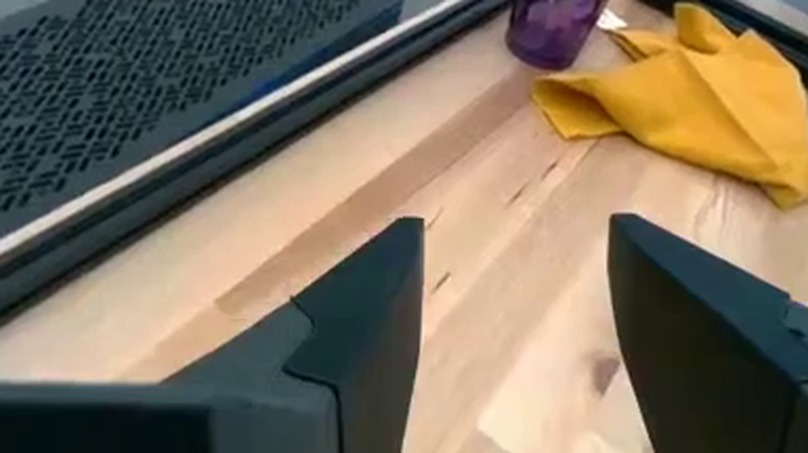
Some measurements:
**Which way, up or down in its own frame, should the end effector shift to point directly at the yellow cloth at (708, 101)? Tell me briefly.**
Shift down.

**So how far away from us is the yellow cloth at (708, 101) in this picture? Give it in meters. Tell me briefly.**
0.518m from the camera.

